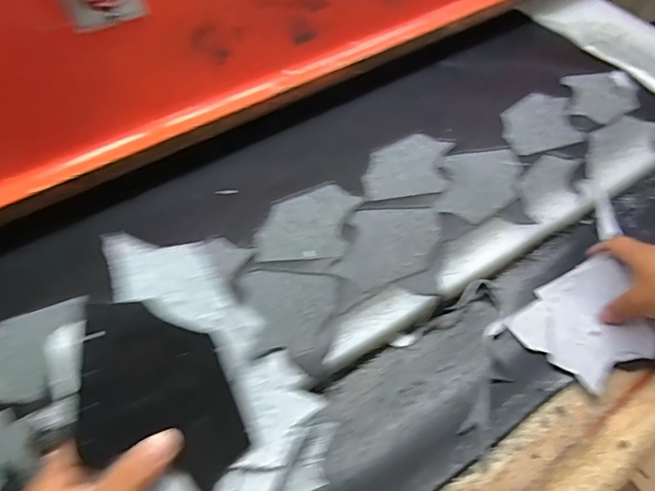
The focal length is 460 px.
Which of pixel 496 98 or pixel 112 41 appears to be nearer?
pixel 112 41

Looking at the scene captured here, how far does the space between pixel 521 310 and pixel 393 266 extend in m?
0.151

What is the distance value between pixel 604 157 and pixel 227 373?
1.785 feet

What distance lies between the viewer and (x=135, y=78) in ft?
1.725

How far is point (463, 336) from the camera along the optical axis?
49.0 centimetres

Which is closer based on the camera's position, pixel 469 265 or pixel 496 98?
pixel 469 265

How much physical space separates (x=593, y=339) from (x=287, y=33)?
48.1 cm

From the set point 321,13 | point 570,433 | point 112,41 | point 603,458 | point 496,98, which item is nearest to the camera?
point 603,458

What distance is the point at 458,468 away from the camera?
0.404 metres

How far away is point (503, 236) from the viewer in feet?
1.704

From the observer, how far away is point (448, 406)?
1.476 feet

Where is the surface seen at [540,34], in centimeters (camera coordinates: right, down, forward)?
(34.9, -34.6, 73.1)

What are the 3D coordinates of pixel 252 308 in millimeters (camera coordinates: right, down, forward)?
(-78, 67, 494)

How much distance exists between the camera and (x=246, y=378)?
310mm

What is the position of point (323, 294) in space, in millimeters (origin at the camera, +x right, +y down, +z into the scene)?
(-4, 53, 498)

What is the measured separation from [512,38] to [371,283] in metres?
0.516

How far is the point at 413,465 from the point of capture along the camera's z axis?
1.353ft

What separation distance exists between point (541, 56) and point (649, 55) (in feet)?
0.527

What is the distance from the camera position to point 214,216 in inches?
21.71

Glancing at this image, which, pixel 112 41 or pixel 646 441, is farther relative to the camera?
pixel 112 41

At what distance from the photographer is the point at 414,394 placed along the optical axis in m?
0.465

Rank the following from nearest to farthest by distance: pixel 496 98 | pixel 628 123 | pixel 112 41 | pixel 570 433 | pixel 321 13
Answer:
1. pixel 570 433
2. pixel 112 41
3. pixel 321 13
4. pixel 628 123
5. pixel 496 98
